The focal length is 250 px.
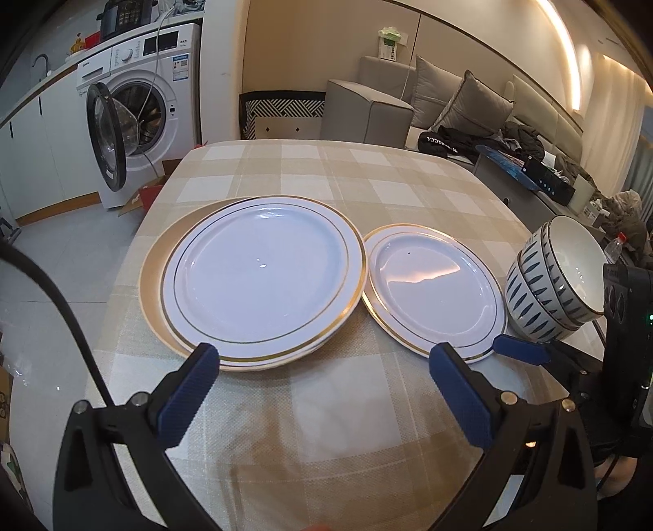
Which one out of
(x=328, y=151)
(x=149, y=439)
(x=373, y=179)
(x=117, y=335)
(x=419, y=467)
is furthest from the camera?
(x=328, y=151)

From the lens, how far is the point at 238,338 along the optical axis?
0.539 feet

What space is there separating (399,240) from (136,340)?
292 millimetres

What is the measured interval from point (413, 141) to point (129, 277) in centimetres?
110.5

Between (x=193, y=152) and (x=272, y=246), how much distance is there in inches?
14.16

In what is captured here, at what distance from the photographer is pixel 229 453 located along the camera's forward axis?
0.123m

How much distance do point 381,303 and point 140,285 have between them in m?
0.209

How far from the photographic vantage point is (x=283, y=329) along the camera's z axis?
17.0 cm

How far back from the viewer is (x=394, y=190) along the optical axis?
15.20 inches

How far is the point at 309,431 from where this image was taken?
0.463 feet

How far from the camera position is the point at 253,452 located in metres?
0.126

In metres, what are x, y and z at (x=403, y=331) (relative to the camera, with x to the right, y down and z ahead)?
(0.066, 0.050, 0.199)

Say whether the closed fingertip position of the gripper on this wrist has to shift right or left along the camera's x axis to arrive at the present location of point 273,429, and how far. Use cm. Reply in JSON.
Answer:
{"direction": "left", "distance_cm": 3.4}

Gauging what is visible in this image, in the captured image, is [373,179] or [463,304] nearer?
[463,304]

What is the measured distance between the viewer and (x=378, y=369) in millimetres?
181

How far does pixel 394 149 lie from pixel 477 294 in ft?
1.463

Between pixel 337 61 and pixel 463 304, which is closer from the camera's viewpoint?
pixel 463 304

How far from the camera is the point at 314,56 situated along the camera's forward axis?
1.071 meters

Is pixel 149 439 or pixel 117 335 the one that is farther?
pixel 117 335

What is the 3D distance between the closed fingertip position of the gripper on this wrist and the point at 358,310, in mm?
90

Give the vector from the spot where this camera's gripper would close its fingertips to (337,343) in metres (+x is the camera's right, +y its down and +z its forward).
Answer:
(0.011, 0.022, 0.062)

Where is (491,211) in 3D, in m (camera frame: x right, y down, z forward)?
(0.336, -0.120, 0.414)

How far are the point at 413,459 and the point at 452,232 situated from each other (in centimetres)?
30.0

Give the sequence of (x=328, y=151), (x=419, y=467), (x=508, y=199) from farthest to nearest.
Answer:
(x=508, y=199), (x=328, y=151), (x=419, y=467)

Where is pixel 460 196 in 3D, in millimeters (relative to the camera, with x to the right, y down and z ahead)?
(269, -148, 428)

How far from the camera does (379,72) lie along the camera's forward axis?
111.3 cm

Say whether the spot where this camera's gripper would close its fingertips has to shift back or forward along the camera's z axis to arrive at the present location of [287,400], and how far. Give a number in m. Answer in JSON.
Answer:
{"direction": "forward", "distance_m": 0.026}
